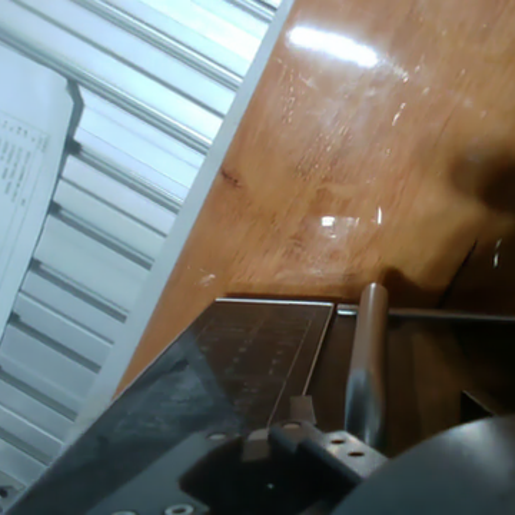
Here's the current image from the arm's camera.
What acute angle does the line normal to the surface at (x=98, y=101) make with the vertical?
0°
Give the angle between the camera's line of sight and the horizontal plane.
73°
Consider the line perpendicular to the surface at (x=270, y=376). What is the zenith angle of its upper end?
87°
